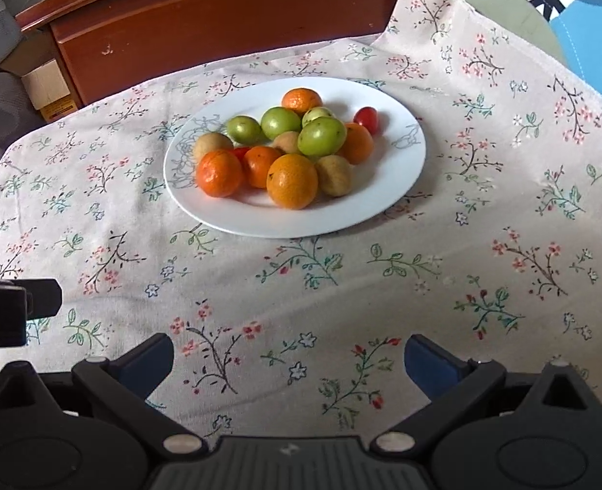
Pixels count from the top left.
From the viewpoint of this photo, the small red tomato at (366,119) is 10.6 inches away.
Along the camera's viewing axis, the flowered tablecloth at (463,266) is 8.0 inches out.
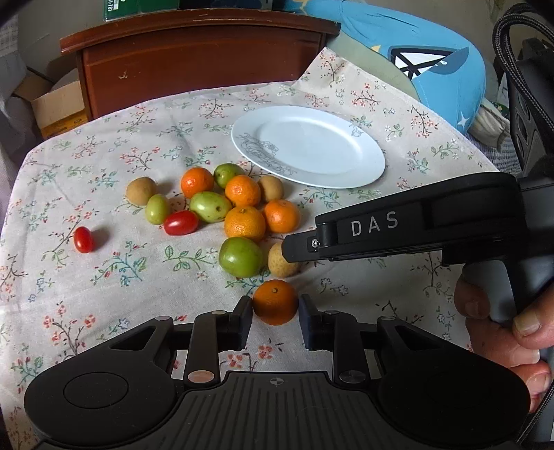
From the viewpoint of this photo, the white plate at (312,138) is 13.2 inches away.
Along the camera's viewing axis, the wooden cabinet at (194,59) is 13.0 inches out.
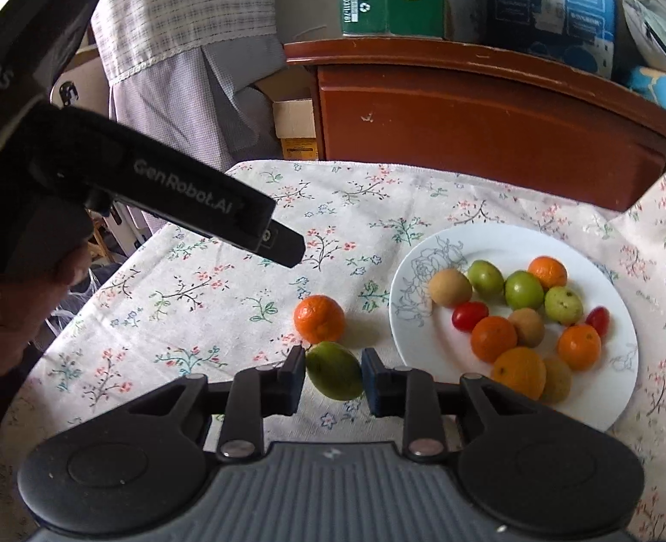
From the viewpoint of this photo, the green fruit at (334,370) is 5.2 inches away.
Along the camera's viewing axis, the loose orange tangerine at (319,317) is 7.6 inches out.
